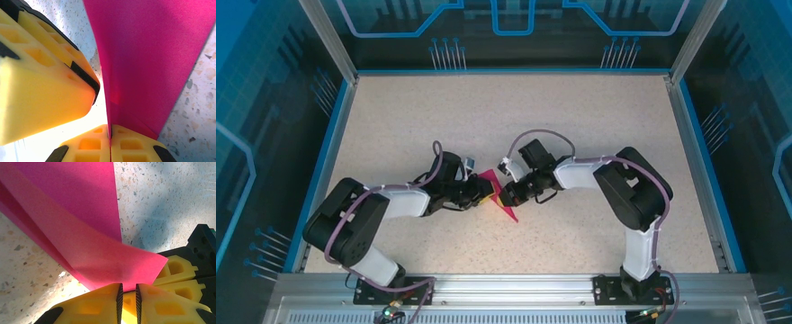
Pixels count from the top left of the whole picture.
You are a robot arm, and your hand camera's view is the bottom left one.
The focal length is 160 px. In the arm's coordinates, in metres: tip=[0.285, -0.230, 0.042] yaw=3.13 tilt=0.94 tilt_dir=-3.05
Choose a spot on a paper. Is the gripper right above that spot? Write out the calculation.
Paper: at (70, 184)
Going straight down, the gripper lands at: (104, 277)
Gap right in the picture ≈ -0.010 m
Gap up in the picture ≈ 0.060 m
Picture right, in the arm's axes = (cos(yaw), sin(yaw)) = (cos(3.13), sin(3.13)) = (-1.000, 0.012)
Picture up, in the arm's axes = (-sin(yaw), cos(yaw)) = (-0.012, -1.000)
Move = gap right × picture right + gap up × picture up = -0.010 × (-1.000, 0.012) + 0.060 × (-0.012, -1.000) = (0.009, -0.060) m
Target = tip + move = (0.285, -0.230) + (0.009, -0.060) = (0.294, -0.290) m
Distance to move = √(0.009² + (-0.060)²) = 0.061 m
Lined up (within 0.02 m)? 0.061 ≥ 0.02, so no
